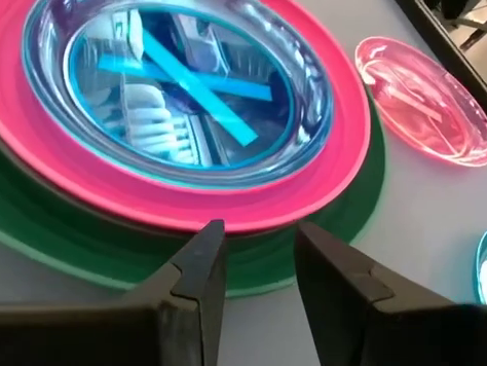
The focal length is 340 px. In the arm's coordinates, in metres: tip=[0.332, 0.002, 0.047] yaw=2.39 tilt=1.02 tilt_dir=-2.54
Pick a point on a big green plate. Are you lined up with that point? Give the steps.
Big green plate: at (96, 250)
Where the gripper would land if lowered straight down: (212, 294)
Offset right in the image: about -0.050 m
Offset up in the image: about -0.002 m
Image right, in the arm's axes = (cos(yaw), sin(yaw)) = (cos(2.39), sin(2.39)) = (-0.731, 0.683)
Image up, in the arm's axes = (-sin(yaw), cos(yaw)) = (-0.683, -0.731)
Move = offset right * image right + offset up * image up = -0.050 * (-0.731, 0.683) + (-0.002) * (-0.683, -0.731) = (0.038, -0.033) m
Goal = tip + move = (0.332, 0.002) + (0.038, -0.033) = (0.370, -0.031) m
Length of the move = sqrt(0.038^2 + (-0.033)^2) = 0.050 m
Lined up (within 0.02 m)? 0.050 >= 0.02, so no
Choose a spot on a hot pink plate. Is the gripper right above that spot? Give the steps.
Hot pink plate: at (431, 111)
Where the gripper would land if lowered straight down: (212, 294)
Offset right in the image: about 0.213 m
Offset up in the image: about 0.197 m
Image right, in the arm's axes = (cos(yaw), sin(yaw)) = (cos(2.39), sin(2.39)) = (-0.731, 0.683)
Image up, in the arm's axes = (-sin(yaw), cos(yaw)) = (-0.683, -0.731)
Move = offset right * image right + offset up * image up = 0.213 * (-0.731, 0.683) + 0.197 * (-0.683, -0.731) = (-0.290, 0.001) m
Goal = tip + move = (0.332, 0.002) + (-0.290, 0.001) = (0.042, 0.003) m
Length of the move = sqrt((-0.290)^2 + 0.001^2) = 0.290 m
Lined up (within 0.02 m)? 0.290 >= 0.02, so no
